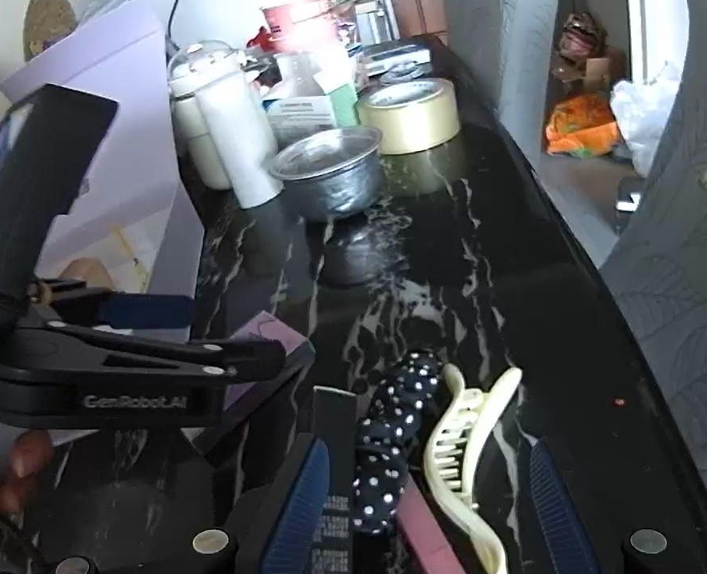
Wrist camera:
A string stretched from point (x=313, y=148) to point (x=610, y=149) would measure 1.663 m.
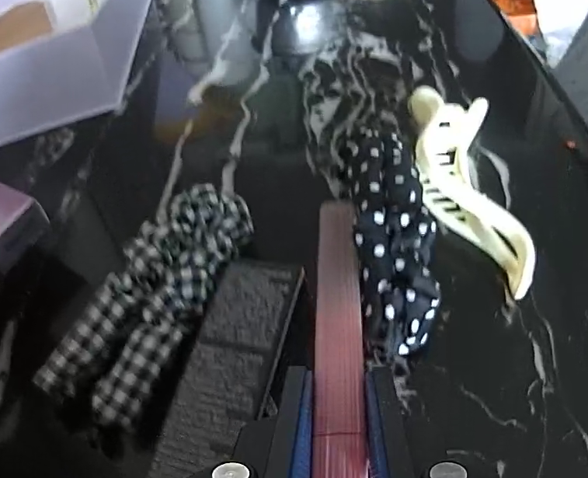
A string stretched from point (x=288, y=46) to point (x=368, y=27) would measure 0.059 m.
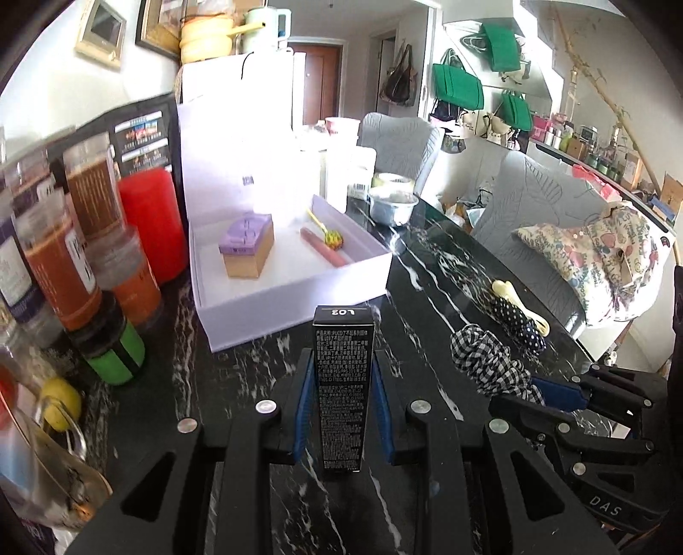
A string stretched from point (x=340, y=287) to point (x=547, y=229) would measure 0.454 m.
